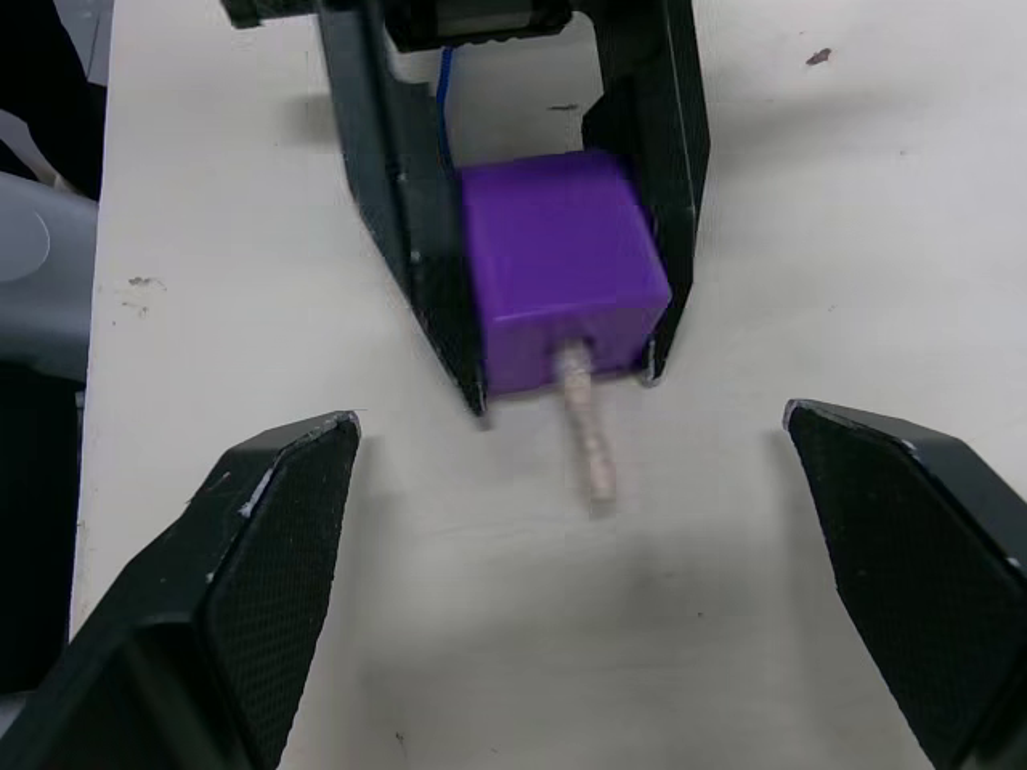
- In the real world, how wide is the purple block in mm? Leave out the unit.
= 29
